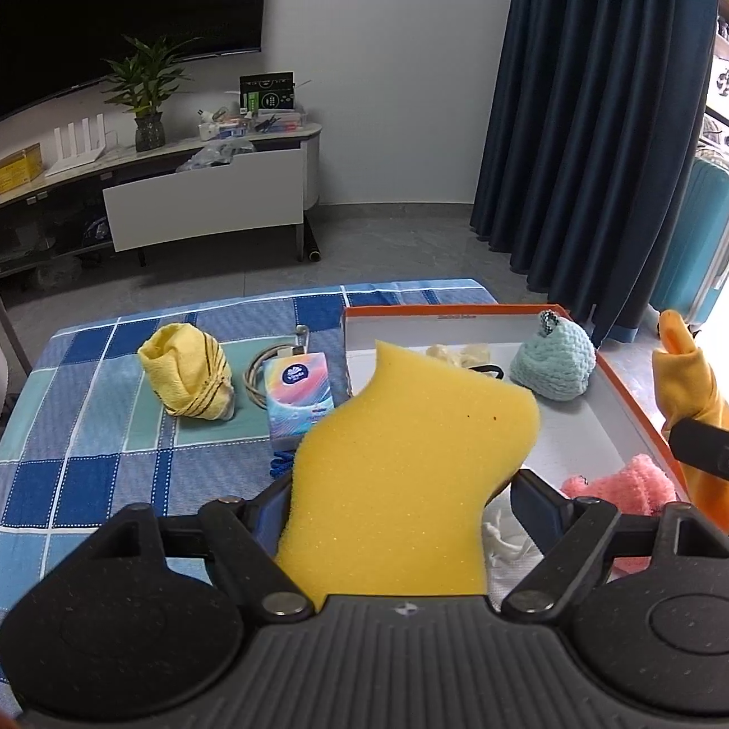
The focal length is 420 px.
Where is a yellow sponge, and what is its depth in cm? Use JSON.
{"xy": [411, 477], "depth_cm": 12.1}
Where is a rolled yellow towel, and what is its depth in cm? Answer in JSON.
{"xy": [187, 379], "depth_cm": 30.6}
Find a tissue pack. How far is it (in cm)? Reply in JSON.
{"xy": [296, 396], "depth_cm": 31.4}
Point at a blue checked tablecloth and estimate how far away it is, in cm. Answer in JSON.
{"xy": [75, 449], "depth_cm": 27.9}
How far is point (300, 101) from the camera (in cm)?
125.0
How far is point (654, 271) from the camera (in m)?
0.976
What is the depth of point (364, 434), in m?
0.129
